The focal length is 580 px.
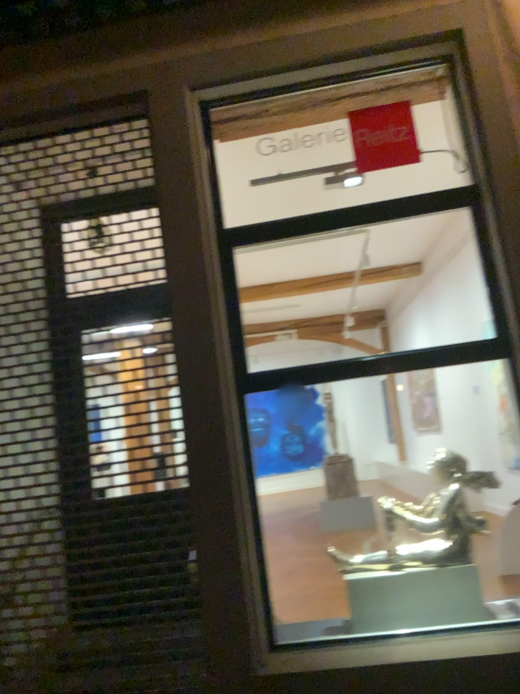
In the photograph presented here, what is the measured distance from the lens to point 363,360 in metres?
3.13

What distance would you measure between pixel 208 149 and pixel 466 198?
1446 millimetres

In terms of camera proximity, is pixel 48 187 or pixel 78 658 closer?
pixel 78 658

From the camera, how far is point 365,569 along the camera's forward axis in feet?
10.3

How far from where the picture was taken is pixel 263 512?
3.04 m

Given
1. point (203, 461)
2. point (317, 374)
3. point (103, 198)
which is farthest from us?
point (103, 198)

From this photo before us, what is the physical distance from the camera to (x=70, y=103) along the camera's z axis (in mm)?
3373

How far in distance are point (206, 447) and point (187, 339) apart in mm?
572

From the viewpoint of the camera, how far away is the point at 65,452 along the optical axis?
3.22 metres

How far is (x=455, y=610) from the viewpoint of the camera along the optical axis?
3033mm

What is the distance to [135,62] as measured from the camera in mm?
3346

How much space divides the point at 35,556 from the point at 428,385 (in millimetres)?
2369

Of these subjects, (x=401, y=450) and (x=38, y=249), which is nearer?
(x=401, y=450)

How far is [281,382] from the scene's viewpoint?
3.13 m

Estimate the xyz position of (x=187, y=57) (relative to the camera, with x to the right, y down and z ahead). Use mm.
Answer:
(-409, -1605, 3312)

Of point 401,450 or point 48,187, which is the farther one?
point 48,187

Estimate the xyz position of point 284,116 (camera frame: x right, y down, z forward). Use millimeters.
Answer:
(165, -1430, 3738)

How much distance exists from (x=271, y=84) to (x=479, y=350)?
186 centimetres

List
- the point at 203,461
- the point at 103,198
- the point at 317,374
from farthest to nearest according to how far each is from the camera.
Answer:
the point at 103,198 → the point at 317,374 → the point at 203,461

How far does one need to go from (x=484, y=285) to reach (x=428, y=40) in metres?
1.37

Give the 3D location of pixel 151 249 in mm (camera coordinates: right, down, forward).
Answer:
(-595, -501, 3238)

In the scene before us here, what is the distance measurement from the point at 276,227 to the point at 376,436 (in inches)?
50.2

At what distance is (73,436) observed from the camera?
10.5 ft
